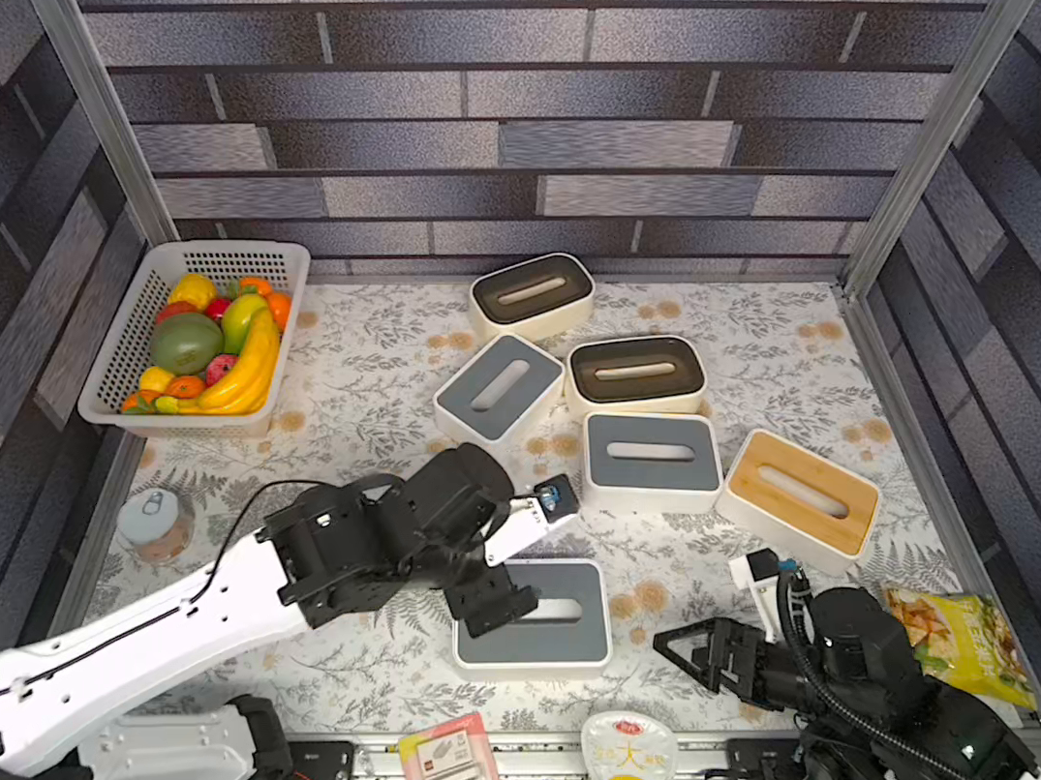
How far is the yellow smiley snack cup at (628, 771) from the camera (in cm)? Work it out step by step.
Real span ≈ 8.3 cm
Edges: (585, 771), (671, 771)
Span in pixels = 671 - 585 = 86 px
Focal length ≈ 700 px
Depth = focal length × real span / span in pixels = 700 × 8.3 / 86 = 67.6 cm
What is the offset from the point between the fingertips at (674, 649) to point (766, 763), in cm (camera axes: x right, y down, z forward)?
10.3, 12.8, 1.3
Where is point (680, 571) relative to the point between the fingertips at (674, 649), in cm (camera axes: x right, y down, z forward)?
5.1, -3.2, 16.0
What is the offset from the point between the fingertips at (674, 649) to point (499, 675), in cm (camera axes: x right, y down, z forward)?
-18.5, 6.2, 7.3
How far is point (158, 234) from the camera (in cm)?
116.5
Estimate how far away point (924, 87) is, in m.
1.00
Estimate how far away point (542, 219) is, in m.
1.19
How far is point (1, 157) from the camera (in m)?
0.81
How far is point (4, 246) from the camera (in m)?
0.81
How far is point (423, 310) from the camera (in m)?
1.19
